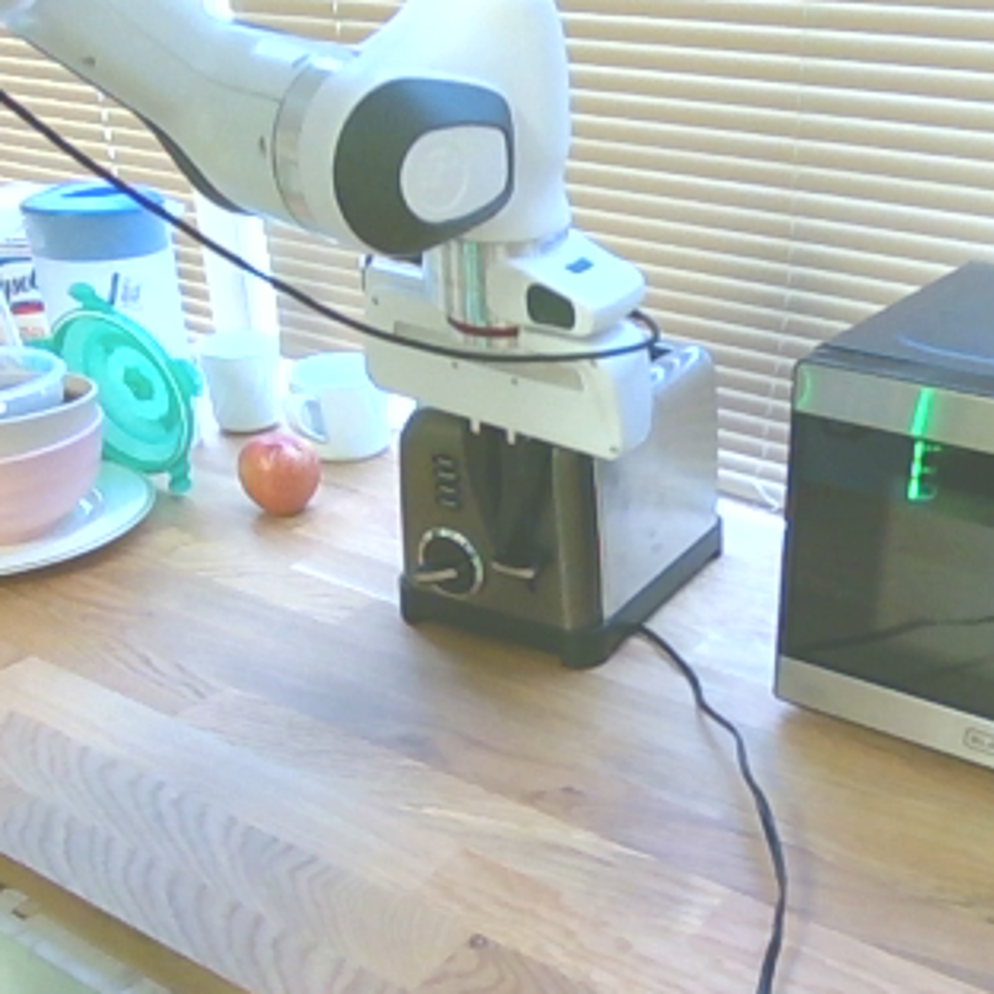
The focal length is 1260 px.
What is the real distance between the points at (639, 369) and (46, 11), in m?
0.334
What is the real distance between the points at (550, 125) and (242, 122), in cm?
15.6
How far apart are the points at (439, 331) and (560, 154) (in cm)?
13.9
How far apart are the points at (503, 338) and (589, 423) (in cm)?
7.0
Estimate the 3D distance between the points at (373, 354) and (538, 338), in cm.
14.2
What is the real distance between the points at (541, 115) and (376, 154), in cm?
11.3
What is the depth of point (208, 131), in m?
0.641
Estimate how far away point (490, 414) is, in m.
0.780
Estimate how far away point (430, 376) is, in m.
0.790
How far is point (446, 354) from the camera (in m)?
0.774
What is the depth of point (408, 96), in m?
0.593
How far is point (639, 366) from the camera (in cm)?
72.9
